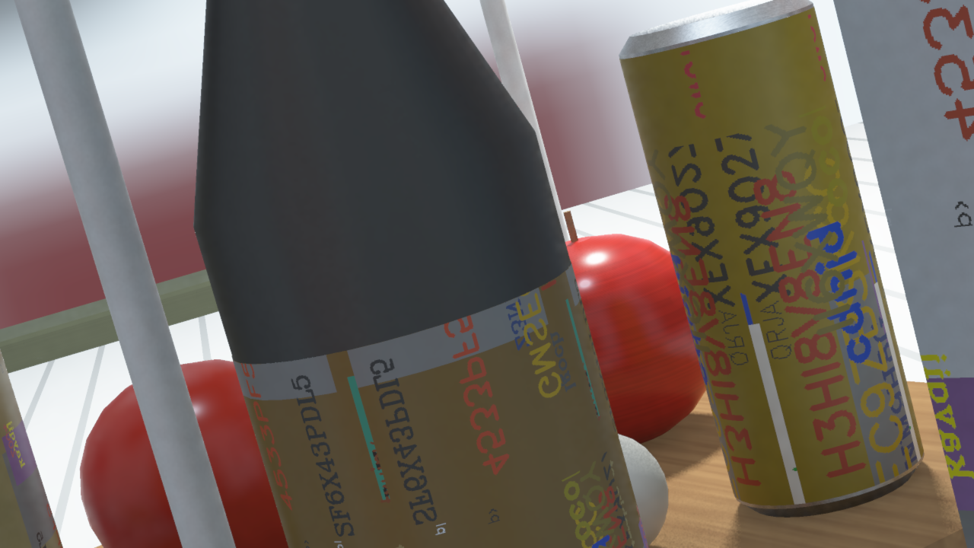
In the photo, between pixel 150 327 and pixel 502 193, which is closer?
pixel 502 193

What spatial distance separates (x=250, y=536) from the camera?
0.56 metres

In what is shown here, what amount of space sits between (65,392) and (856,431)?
0.73 m

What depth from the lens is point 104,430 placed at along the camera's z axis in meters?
0.57

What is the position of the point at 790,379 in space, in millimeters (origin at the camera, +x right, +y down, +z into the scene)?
(79, 27, 491)

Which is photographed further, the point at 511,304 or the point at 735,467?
the point at 735,467

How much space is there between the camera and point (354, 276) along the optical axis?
0.29 m

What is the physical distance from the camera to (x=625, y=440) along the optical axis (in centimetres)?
50.3

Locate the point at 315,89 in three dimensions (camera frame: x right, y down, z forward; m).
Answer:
(-0.027, -0.029, 0.294)

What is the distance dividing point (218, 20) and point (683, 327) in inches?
12.42

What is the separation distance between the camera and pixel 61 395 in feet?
3.71

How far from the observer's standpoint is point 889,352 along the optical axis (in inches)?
19.71

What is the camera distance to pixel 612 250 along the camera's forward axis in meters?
0.60

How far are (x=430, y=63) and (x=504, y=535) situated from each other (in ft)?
0.25

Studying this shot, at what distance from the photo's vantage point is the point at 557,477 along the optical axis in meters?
0.30

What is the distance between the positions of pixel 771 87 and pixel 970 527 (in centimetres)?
12.7

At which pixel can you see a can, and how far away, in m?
(774,256), 0.486 m
